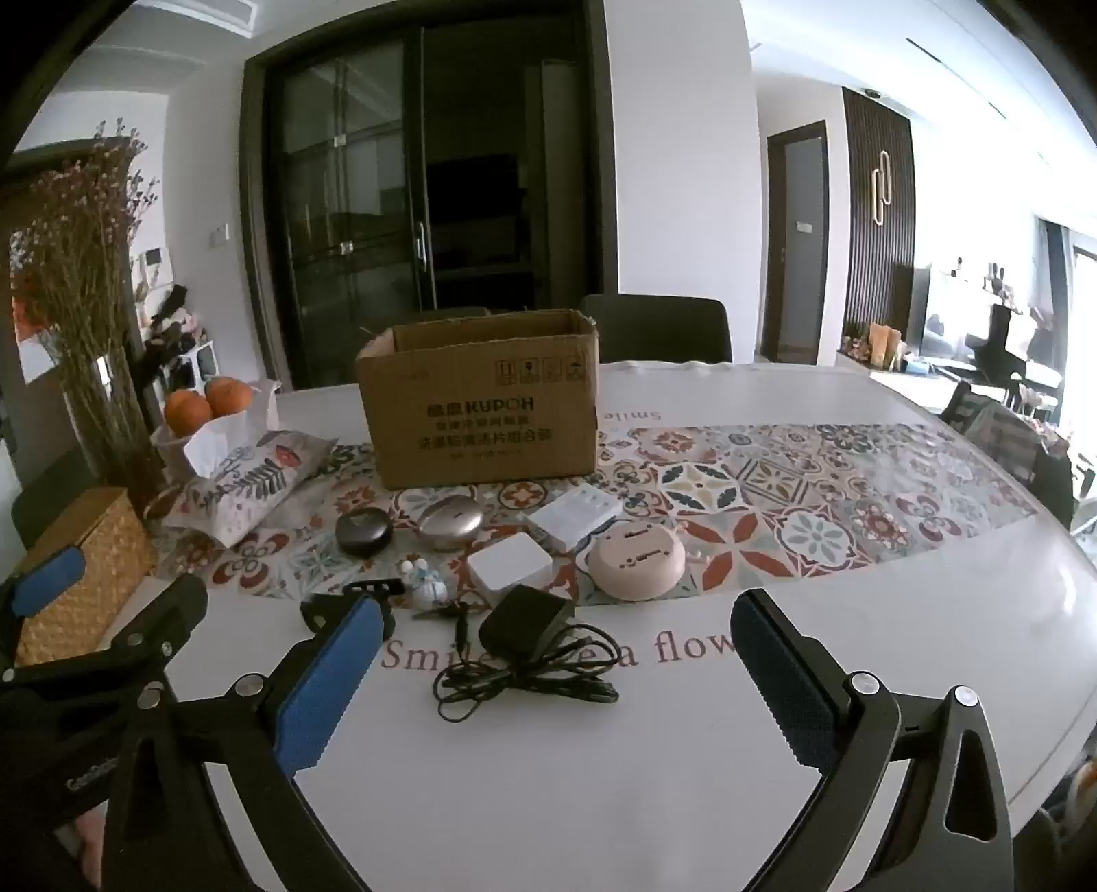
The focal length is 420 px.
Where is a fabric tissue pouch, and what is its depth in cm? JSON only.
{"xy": [247, 483], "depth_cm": 37.3}
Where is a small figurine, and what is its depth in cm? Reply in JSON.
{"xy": [429, 584], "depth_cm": 28.6}
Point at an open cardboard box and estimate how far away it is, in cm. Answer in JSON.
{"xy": [480, 418], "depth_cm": 39.5}
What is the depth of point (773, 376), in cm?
73.5
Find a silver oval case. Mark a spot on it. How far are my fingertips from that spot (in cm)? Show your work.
Where the fingertips would meet: pixel (558, 589), depth: about 12.9 cm
Silver oval case: pixel (450, 524), depth: about 34.7 cm
Forward = object depth - fingertip depth = 34.7 - 12.9 = 21.8 cm
Right of the fingertips: about -8.9 cm
Down from the fingertips: about 0.7 cm
Distance = sqrt(forward^2 + right^2 + down^2) = sqrt(21.8^2 + (-8.9)^2 + 0.7^2) = 23.6 cm
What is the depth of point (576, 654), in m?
0.261
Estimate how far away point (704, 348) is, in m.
0.933
